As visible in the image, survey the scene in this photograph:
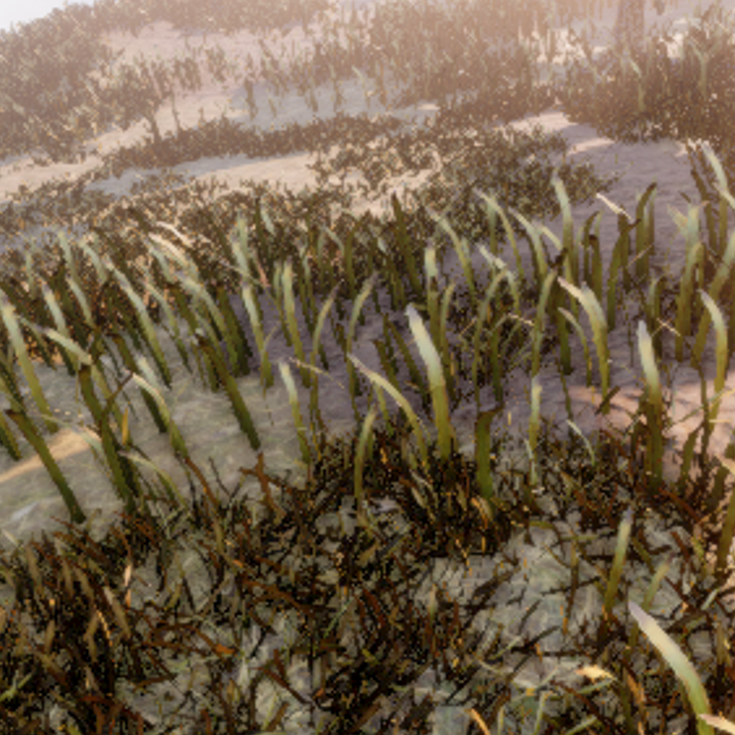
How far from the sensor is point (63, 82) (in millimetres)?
31333

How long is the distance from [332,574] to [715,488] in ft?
6.87

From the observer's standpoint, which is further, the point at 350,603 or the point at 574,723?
the point at 350,603

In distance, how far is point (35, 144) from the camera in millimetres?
25930

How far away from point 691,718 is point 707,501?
150cm

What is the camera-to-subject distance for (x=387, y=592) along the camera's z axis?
13.6 ft

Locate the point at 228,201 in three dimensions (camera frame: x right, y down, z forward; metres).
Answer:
(-2.24, -2.64, 15.37)

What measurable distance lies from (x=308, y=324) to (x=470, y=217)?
393 centimetres

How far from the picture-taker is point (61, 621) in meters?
4.36

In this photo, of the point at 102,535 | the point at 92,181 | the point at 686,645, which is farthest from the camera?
the point at 92,181

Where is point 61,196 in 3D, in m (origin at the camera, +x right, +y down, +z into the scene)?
(-6.56, -3.49, 20.41)

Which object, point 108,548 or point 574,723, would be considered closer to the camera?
point 574,723

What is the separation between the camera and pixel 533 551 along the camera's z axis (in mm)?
4303

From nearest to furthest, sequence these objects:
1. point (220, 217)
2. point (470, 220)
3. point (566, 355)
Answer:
point (566, 355)
point (470, 220)
point (220, 217)

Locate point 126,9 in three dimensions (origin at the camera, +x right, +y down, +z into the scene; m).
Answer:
(-9.39, -14.04, 38.71)

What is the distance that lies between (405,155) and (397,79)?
26.4ft

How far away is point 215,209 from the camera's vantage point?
15006 millimetres

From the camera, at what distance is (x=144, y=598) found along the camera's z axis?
14.5 ft

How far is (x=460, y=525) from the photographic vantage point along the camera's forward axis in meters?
4.47

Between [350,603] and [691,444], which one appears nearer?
[350,603]

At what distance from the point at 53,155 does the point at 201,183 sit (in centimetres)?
830

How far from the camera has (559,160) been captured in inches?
557

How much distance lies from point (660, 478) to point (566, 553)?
678mm
